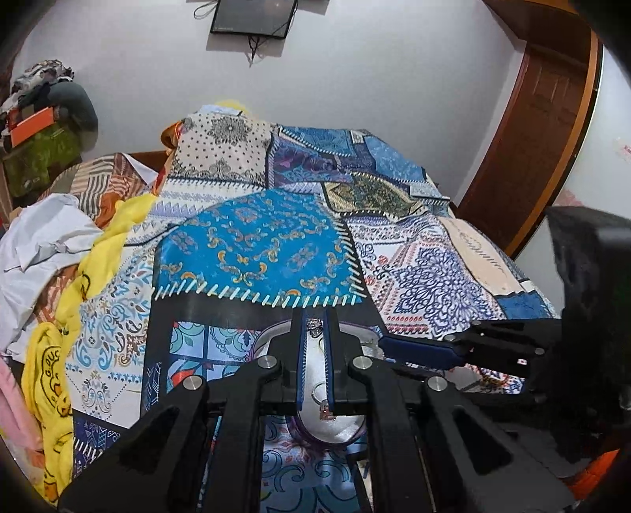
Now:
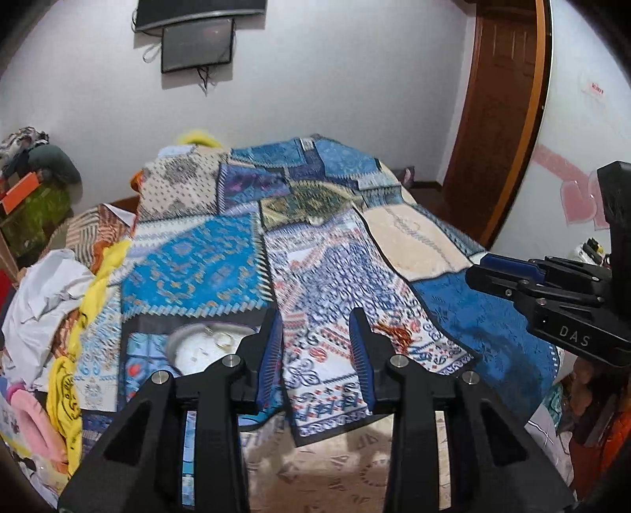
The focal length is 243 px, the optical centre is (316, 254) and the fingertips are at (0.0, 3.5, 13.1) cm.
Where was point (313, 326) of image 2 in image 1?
[439, 333]
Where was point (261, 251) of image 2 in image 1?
[346, 238]
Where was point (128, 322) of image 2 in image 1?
[165, 301]
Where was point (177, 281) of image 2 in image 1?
[243, 255]
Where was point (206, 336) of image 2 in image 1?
[307, 337]
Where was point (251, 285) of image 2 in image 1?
[341, 276]
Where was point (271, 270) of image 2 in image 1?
[360, 261]
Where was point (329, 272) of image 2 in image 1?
[436, 275]
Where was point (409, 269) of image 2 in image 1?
[487, 284]
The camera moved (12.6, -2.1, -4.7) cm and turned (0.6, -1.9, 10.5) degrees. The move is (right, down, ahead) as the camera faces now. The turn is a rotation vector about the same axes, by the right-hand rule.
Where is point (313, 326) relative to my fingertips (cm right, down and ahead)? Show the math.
Same point in image 1: (439, 333)
Lens distortion: too large to triangulate
Estimated depth ~ 22.7 cm
Right of the camera ~ -0.3 cm
Down from the camera ~ 7.0 cm
Offset = (right, down, depth) - fingertips = (-0.3, 7.0, 22.7) - (0.0, 3.5, 13.1) = (-0.3, 3.5, 9.6) cm
Between the fingers? no
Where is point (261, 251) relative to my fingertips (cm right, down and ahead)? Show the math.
Same point in image 1: (346, 238)
Lens distortion: small
With the camera's turn undone = (346, 238) rotated by (-0.6, 1.9, -10.5) degrees = (351, 235)
Parallax in x = 351 - 261 = 90 px
Pixels from centre = 351 - 316 = 35 px
Depth = (focal length * move right - pixels from centre * move ahead) / parallax = (243 * 12.6 - 35 * (-4.7)) / 90 = (3061.8 - (-164.5)) / 90 = 3226.3 / 90 = 35.8 cm
Right of the camera ~ -8.3 cm
Down from the camera ~ -0.4 cm
Offset = (right, down, depth) - fingertips = (-8.3, -0.4, 35.8) - (0.0, 3.5, 13.1) = (-8.3, -3.9, 22.7) cm
Between the fingers? no
